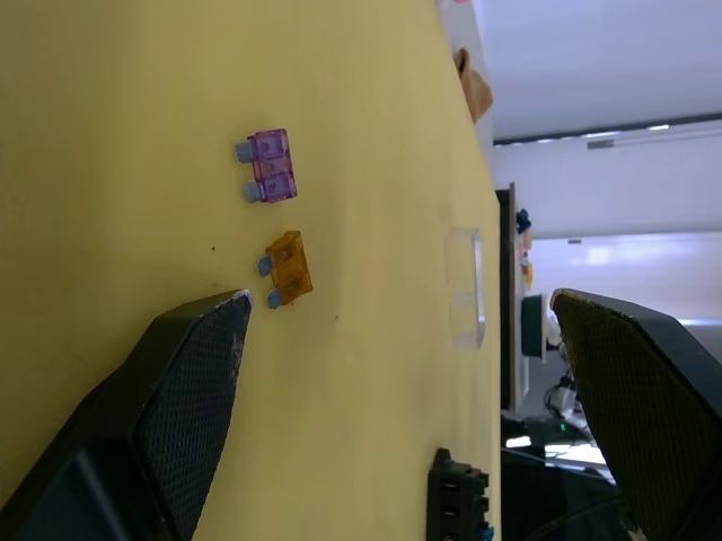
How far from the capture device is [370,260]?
7.46 inches

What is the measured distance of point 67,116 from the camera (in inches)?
2.75

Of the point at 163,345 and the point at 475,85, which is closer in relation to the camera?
the point at 163,345

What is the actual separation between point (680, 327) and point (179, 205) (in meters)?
0.092

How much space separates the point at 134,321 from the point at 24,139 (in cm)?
3.3

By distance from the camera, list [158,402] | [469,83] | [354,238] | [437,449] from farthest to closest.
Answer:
[469,83] → [437,449] → [354,238] → [158,402]

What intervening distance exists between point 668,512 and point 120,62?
0.373ft

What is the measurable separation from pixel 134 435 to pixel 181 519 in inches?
0.75

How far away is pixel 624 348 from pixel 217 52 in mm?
105

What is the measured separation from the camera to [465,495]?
26.3cm

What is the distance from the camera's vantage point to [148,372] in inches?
2.50

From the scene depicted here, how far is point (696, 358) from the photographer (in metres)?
0.062

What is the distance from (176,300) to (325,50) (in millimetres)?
110

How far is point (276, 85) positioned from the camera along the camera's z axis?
126 millimetres

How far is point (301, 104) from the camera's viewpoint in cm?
13.9

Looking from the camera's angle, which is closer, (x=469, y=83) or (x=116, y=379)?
(x=116, y=379)

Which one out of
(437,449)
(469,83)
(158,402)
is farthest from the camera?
(469,83)

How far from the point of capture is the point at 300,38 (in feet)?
0.464

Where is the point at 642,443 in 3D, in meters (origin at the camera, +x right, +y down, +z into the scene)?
(0.043, 0.026, 0.067)

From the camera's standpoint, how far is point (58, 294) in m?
0.067

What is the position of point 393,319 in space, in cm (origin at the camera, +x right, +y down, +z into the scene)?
(1.5, 2.2, 21.5)

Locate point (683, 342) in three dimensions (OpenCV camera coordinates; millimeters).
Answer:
(47, 10, 65)

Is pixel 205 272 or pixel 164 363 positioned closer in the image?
pixel 164 363
